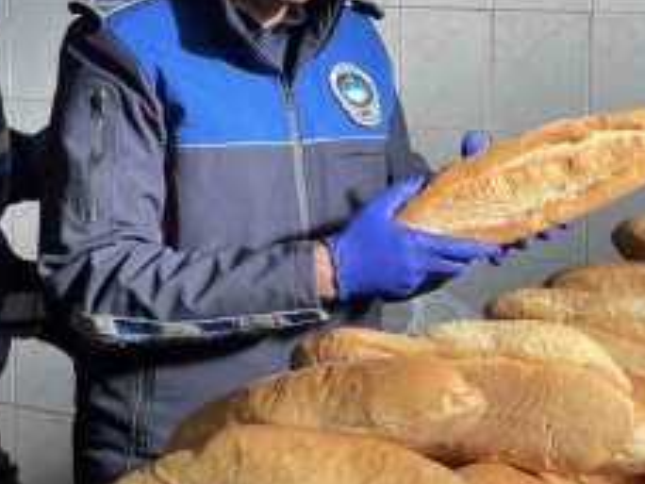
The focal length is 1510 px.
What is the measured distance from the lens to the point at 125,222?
5.71 feet

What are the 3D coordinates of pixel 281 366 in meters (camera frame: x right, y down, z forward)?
(-0.05, 0.16, 1.94)

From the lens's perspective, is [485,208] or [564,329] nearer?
[564,329]

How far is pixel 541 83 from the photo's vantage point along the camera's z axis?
9.93ft

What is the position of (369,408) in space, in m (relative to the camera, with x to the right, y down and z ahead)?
(0.04, 0.13, 1.17)

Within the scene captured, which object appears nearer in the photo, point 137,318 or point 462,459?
point 462,459

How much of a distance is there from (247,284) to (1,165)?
59 centimetres

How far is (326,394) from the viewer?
1199 mm

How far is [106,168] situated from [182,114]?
0.46 ft

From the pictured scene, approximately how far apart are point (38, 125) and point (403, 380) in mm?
2681

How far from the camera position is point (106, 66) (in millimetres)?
1783

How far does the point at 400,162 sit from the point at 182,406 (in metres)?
0.48

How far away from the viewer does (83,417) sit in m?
1.97

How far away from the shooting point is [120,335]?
1715mm

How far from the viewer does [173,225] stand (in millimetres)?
1869

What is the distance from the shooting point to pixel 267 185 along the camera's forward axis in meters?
1.89

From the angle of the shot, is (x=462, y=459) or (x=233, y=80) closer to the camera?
(x=462, y=459)

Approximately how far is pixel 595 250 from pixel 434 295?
0.98 metres

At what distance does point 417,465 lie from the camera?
110cm

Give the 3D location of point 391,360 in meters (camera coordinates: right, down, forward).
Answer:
(0.06, 0.09, 1.21)

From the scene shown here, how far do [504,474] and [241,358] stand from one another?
75 cm
